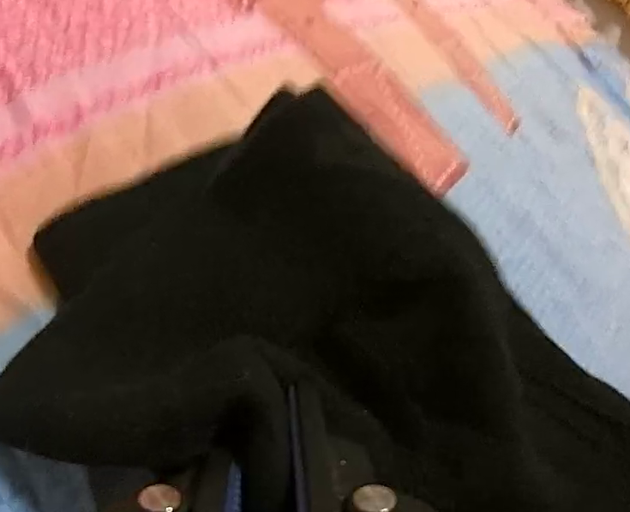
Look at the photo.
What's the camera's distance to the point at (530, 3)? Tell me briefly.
Somewhere near 59.5 cm.
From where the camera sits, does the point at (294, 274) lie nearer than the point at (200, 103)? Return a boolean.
True
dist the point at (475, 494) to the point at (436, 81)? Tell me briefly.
That's roughly 22.7 cm.
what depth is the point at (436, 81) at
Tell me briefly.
Around 28.2 cm.
